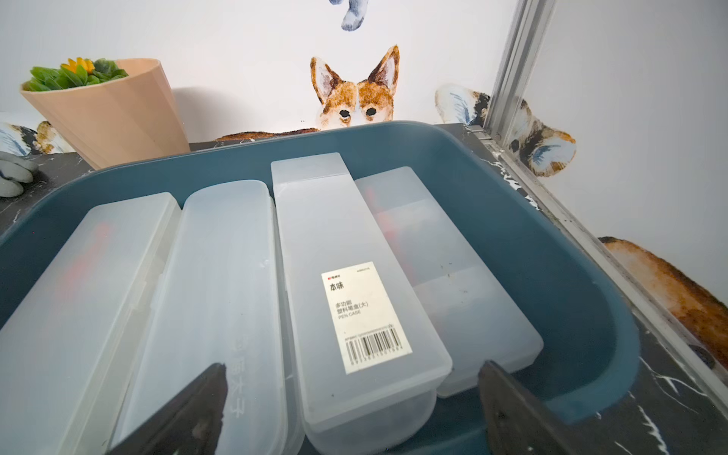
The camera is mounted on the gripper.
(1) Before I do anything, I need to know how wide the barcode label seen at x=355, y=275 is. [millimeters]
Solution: The barcode label seen at x=355, y=275: about 32 millimeters.
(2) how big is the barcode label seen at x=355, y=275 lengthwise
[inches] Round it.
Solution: About 2 inches, I think.
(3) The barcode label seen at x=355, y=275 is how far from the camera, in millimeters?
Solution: 151 millimeters from the camera.
